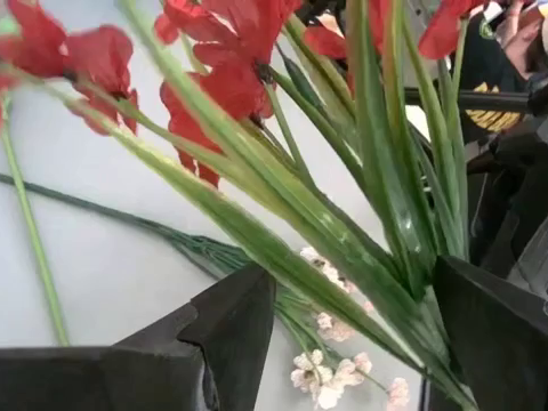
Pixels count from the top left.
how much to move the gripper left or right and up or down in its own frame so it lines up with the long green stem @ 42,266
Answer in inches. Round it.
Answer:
left by 7 inches, down by 2 inches
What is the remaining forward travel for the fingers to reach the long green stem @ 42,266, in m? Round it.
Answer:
around 0.11 metres
